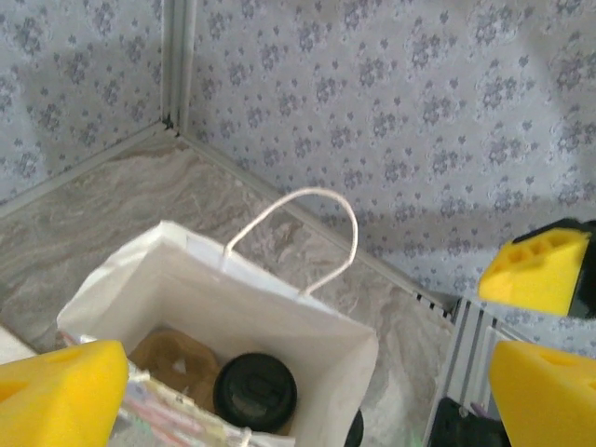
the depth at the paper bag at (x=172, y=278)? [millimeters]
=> about 391 millimetres
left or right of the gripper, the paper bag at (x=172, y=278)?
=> left
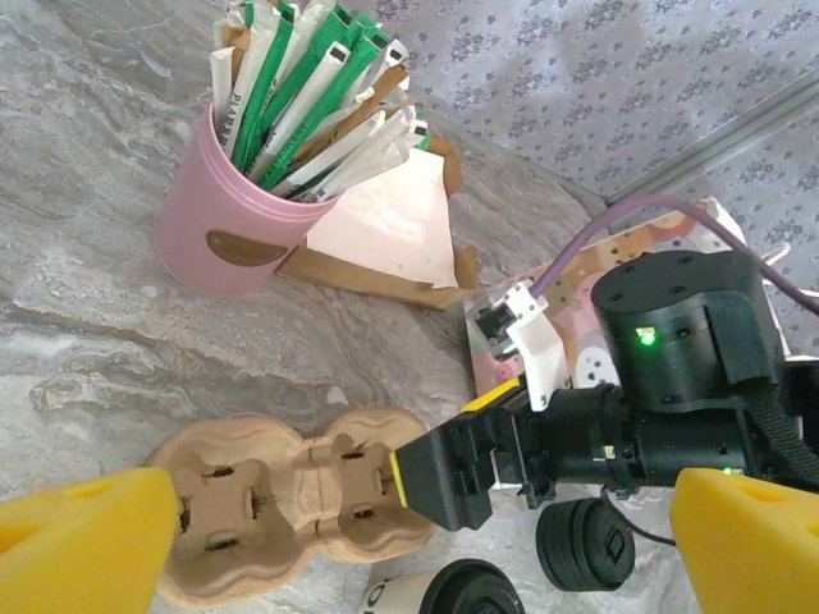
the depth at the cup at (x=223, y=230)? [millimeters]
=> about 345 millimetres
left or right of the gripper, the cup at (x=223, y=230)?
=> left
